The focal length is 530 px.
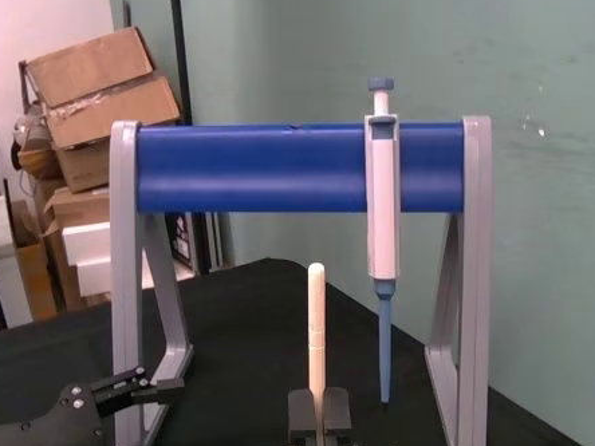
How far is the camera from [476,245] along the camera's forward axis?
0.40 metres

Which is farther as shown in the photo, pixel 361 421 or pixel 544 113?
pixel 544 113

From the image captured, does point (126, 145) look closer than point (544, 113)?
Yes

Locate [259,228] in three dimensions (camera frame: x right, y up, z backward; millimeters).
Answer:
(-112, -15, -1547)

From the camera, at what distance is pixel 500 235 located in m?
0.81

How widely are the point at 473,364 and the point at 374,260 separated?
0.387 ft

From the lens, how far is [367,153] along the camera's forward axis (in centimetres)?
38.7

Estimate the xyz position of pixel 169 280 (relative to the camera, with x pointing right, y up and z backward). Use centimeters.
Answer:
(-12.6, -5.7, -52.0)

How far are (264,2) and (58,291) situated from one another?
4.634 feet

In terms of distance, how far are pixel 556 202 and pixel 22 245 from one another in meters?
1.92

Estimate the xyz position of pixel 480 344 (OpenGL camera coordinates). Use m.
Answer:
(0.140, -0.093, -0.408)

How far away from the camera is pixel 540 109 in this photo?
70.7 cm

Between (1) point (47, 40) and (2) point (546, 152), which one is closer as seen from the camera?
(2) point (546, 152)

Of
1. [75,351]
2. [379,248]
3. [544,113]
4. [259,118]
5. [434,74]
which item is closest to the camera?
[379,248]

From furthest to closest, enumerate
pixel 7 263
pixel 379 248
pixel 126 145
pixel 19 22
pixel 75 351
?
pixel 19 22
pixel 7 263
pixel 75 351
pixel 126 145
pixel 379 248

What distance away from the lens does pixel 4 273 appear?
1.09 meters

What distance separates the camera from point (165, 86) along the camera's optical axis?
165.7 centimetres

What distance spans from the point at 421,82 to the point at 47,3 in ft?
6.40

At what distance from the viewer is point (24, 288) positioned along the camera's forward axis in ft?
3.73

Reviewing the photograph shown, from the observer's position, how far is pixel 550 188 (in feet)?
2.37

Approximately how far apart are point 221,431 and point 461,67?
2.036 feet

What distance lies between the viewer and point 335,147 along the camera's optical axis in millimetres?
406

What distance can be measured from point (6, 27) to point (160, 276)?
211.9 centimetres
